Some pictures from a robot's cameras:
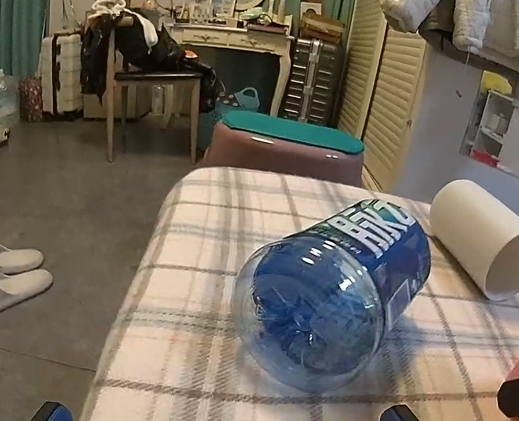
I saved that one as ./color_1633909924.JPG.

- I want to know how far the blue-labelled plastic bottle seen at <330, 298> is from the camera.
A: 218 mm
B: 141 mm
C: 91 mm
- B
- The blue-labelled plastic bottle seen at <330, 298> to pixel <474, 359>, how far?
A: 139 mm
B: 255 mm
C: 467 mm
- A
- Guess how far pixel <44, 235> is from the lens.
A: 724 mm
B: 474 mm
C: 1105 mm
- C
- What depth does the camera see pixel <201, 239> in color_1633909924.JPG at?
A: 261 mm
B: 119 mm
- A
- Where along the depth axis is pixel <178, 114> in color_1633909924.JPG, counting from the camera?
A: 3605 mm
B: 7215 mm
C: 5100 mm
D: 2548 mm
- D
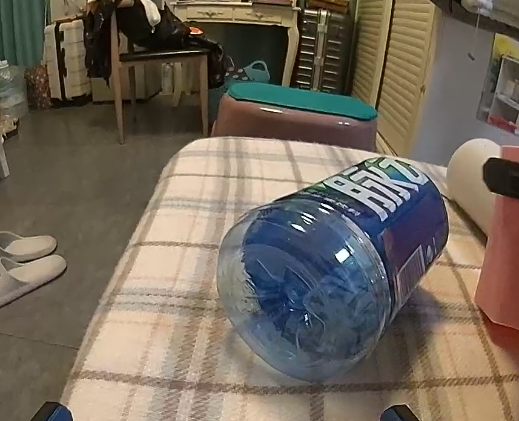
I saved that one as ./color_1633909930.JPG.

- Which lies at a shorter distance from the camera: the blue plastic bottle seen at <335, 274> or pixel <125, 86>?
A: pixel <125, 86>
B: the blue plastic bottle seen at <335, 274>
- B
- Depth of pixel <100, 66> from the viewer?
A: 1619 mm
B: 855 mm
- A
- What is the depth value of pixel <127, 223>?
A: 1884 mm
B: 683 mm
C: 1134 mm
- C
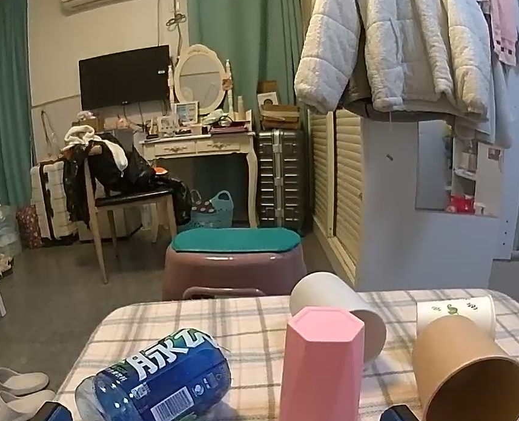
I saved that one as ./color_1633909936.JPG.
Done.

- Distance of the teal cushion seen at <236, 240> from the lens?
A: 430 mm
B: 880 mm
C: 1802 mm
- B
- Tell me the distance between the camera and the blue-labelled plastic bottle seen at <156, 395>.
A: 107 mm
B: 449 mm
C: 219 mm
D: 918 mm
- C
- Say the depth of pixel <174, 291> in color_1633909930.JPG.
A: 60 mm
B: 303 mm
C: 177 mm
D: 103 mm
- C
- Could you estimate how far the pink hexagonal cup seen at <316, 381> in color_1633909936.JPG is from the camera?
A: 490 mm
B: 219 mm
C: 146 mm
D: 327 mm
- B
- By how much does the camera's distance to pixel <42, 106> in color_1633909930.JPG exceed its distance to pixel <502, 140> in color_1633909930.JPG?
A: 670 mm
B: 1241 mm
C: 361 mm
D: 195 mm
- B
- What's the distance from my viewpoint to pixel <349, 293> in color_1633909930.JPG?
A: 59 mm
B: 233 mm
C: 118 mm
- C
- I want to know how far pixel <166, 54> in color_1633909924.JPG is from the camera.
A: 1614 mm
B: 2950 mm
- A
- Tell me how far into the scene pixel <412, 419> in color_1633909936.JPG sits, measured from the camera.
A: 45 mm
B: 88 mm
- B
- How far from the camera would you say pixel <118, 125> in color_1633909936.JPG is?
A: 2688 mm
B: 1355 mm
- A
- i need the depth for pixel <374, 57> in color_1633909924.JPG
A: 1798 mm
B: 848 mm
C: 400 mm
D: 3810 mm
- A
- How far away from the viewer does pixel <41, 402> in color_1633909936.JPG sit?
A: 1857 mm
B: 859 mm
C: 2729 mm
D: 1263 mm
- B
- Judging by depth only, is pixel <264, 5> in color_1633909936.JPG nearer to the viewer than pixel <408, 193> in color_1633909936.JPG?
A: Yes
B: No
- B
